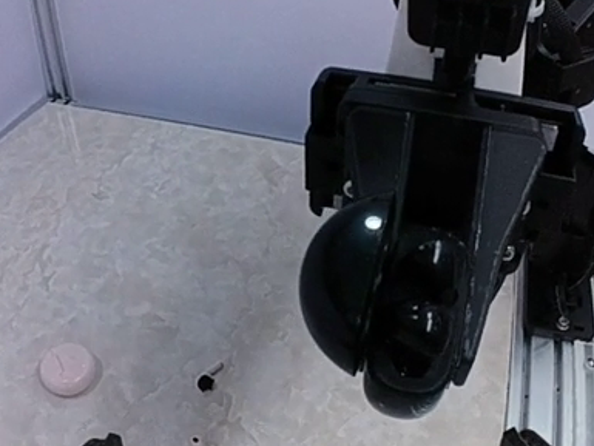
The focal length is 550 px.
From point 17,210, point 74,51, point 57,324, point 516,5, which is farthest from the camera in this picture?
point 74,51

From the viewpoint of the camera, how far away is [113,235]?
1.838 ft

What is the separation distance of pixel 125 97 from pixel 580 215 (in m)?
0.697

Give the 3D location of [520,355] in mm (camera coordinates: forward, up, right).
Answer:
(441, -118, 195)

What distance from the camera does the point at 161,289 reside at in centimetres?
50.5

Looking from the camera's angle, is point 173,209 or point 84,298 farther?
point 173,209

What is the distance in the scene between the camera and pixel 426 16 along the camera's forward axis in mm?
144

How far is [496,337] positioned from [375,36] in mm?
398

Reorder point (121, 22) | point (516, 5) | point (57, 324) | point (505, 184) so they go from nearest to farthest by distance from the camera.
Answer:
point (516, 5) → point (505, 184) → point (57, 324) → point (121, 22)

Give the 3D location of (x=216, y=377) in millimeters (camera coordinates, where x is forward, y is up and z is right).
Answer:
(431, -126, -65)

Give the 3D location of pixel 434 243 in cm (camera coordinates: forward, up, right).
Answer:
(12.9, -0.5, 3.3)

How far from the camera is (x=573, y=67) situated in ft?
0.818

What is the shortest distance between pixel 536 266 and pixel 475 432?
197 millimetres

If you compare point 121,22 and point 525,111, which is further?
point 121,22

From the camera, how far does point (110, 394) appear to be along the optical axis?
1.360ft

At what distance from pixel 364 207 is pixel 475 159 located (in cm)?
6.7

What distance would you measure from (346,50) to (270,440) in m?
0.492

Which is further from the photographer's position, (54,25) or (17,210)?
(54,25)

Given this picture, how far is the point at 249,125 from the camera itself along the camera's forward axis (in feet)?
2.622

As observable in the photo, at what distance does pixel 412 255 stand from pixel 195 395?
0.337m

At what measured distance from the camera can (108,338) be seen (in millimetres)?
457

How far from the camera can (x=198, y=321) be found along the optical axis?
0.475m

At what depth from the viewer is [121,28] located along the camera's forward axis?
2.497 feet
